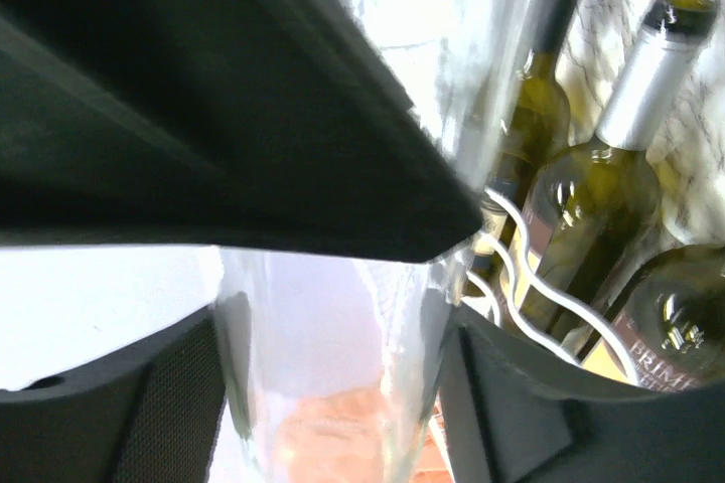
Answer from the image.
From the fingertips, how far forward (along the gripper axis) is the wine bottle at 695,311? Answer: 0.020 meters
Compared with the jaws, is the wine bottle at 695,311 on the left or the right? Answer: right
